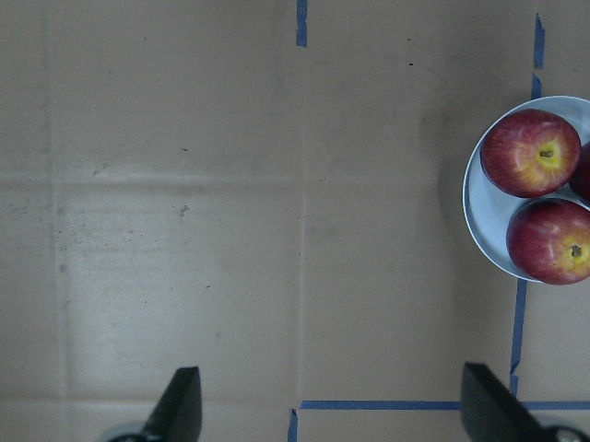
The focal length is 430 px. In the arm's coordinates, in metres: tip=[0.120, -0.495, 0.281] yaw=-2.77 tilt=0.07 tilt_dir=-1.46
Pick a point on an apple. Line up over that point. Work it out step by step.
Apple: at (531, 149)
Spot straight below the gripper: (305, 264)
Gap right in the image ≈ 0.191 m
Gap up in the image ≈ 0.104 m
Image right, in the arm's axes = (cos(yaw), sin(yaw)) = (cos(-2.77), sin(-2.77)) = (-0.932, -0.363)
Image up, in the arm's axes = (-sin(yaw), cos(yaw)) = (0.363, -0.932)
Move = gap right × image right + gap up × image up = 0.191 × (-0.932, -0.363) + 0.104 × (0.363, -0.932) = (-0.140, -0.166) m
New position = tip + move = (0.120, -0.495) + (-0.140, -0.166) = (-0.020, -0.661) m
Distance to move = √((-0.140)² + (-0.166)²) = 0.217 m
Already lined up (within 0.02 m)? 0.217 ≥ 0.02, so no
